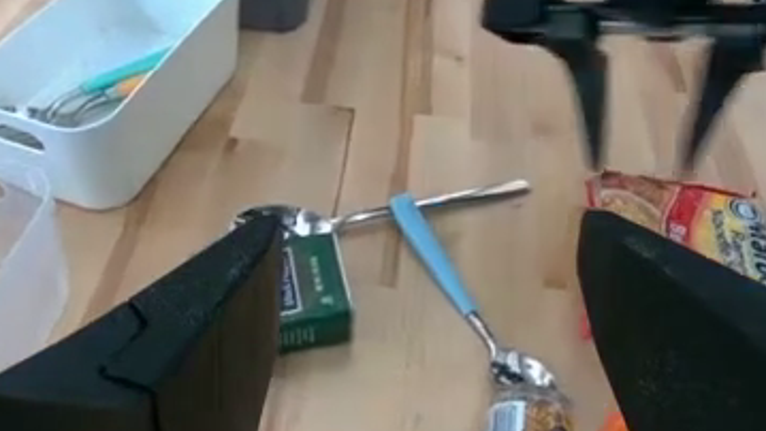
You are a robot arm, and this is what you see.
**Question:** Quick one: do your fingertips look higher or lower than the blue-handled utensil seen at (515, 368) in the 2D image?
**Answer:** Higher

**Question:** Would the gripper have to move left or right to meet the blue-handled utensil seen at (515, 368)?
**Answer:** Right

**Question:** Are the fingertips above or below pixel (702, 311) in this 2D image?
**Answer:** Above

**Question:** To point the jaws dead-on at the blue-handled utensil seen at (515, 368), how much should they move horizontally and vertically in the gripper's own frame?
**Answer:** 6.7 centimeters to the right, then 19.6 centimeters down

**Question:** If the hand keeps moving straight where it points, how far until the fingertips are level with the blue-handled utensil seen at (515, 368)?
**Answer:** 20.6 centimeters

